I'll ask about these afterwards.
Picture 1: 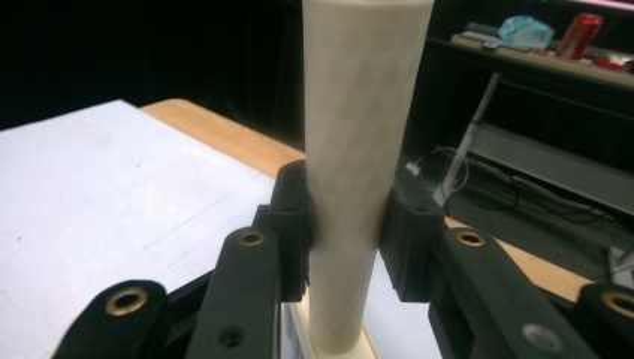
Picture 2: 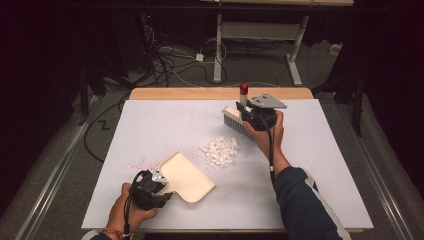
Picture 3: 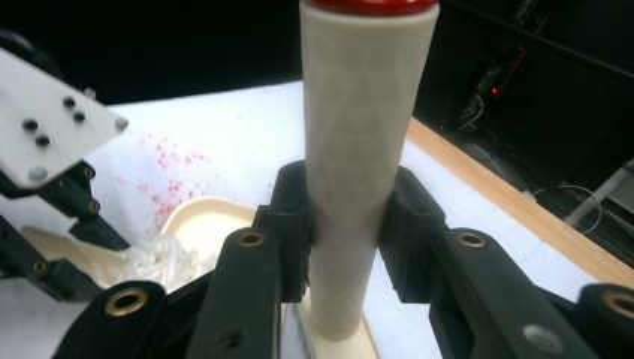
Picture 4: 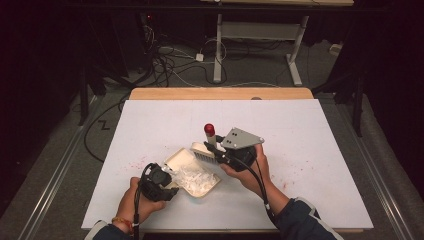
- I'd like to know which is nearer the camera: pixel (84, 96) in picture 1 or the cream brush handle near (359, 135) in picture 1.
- The cream brush handle near (359, 135) in picture 1, it seems.
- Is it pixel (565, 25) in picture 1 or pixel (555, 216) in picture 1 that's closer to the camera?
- Pixel (565, 25) in picture 1, it seems.
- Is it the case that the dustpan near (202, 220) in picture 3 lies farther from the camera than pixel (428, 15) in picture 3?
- Yes.
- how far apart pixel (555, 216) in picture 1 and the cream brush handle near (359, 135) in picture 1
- Just about 190.1cm.
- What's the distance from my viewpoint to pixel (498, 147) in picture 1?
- I'd estimate 140.9cm.
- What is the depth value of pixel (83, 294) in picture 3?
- I'd estimate 19.1cm.
